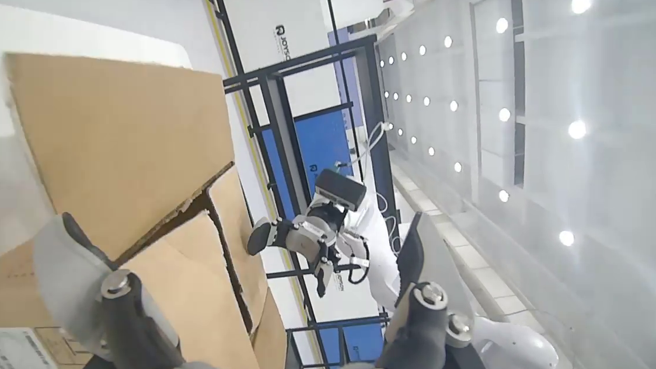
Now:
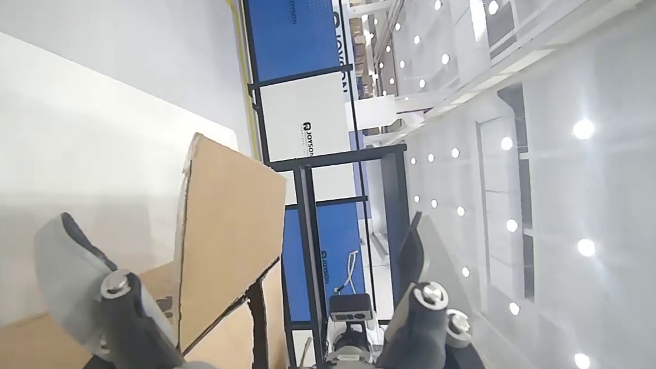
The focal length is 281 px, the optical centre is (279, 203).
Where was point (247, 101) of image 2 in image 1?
[208, 9]
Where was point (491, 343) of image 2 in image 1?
[480, 230]
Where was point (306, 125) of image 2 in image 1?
[279, 29]
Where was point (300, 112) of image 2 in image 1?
[271, 15]
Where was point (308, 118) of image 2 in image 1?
[280, 20]
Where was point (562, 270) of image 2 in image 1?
[552, 154]
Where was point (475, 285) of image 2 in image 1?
[467, 179]
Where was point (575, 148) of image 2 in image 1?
[571, 25]
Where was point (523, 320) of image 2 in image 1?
[512, 206]
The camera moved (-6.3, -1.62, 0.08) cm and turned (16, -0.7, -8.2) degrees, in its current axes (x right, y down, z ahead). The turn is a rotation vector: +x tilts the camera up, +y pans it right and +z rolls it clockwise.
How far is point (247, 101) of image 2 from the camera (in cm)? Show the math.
Same point in image 1: (208, 9)
Lens distortion: small
Without the rotation = (208, 9) rotated by (-16, 0.7, 8.2) degrees = (240, 102)
Parallax in x = 240 - 247 = -7 px, too small to triangulate
Depth by eye ≈ 308.6 cm
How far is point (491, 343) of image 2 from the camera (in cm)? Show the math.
Same point in image 1: (480, 230)
Lens distortion: too large to triangulate
Depth by eye ≈ 451.9 cm
